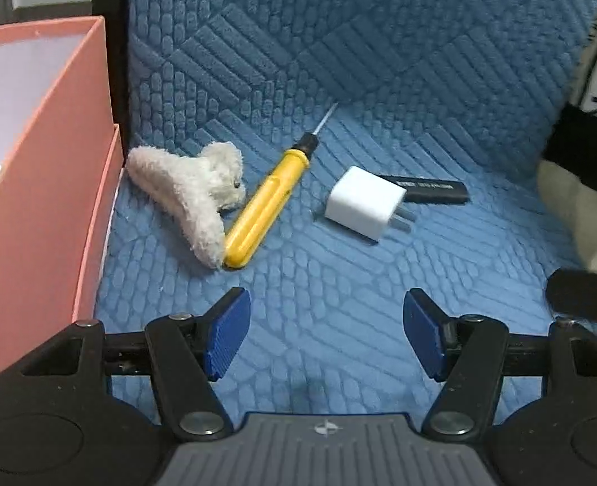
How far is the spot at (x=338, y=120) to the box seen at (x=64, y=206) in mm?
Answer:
213 millimetres.
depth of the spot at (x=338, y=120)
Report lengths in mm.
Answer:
322 millimetres.
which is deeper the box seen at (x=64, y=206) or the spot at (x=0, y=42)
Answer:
The spot at (x=0, y=42).
